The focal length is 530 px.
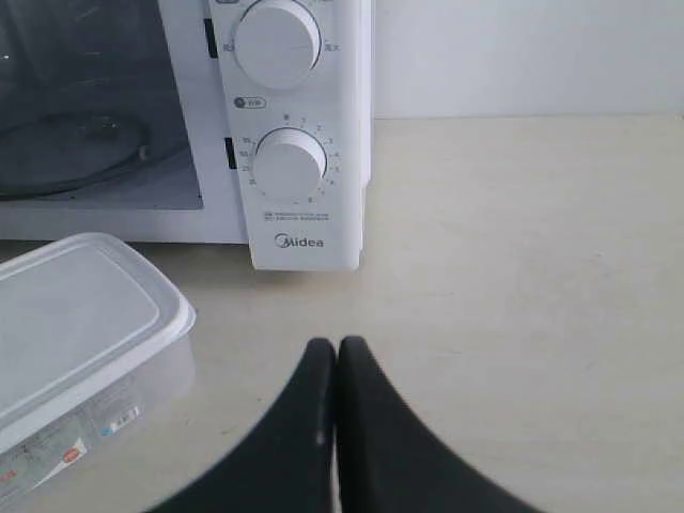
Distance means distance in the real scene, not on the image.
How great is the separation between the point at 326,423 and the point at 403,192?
0.459 meters

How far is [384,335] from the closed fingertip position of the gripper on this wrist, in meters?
0.255

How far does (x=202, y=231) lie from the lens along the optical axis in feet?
1.369

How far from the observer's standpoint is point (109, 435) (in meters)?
0.313

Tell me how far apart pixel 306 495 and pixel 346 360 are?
42mm

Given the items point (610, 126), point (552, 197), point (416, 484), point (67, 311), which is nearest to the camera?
point (416, 484)

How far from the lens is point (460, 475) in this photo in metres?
0.067

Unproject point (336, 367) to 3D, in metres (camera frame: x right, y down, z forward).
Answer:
(-0.001, 0.025, 0.100)

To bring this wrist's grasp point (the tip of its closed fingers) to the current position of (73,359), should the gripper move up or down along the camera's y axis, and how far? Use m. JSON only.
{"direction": "down", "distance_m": 0.035}

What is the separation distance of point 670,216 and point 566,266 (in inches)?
5.22

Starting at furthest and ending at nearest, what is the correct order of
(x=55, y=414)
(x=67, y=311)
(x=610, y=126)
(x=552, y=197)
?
(x=610, y=126)
(x=552, y=197)
(x=67, y=311)
(x=55, y=414)

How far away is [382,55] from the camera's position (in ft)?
2.077

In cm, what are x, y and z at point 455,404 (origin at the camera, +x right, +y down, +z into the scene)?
(7.0, 10.3, 32.0)

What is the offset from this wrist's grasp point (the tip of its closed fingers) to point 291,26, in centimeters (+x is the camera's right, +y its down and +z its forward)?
(-2.5, -14.1, 15.9)

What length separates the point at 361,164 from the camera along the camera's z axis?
36.3cm

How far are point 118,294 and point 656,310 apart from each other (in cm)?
36.6

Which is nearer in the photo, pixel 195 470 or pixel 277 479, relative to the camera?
pixel 277 479

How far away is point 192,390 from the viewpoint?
0.338 m

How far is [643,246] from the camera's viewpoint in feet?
1.450

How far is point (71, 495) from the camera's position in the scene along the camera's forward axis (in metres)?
0.284

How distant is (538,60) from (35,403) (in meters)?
0.602

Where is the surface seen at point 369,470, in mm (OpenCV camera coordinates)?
(4, 30, 68)

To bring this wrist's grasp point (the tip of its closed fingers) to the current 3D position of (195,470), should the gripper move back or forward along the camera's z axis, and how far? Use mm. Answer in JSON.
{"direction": "forward", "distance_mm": 173}

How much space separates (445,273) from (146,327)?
9.09 inches

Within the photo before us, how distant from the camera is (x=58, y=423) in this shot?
0.937 ft

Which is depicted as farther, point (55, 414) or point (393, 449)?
point (55, 414)

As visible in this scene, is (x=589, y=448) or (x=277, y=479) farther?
(x=589, y=448)
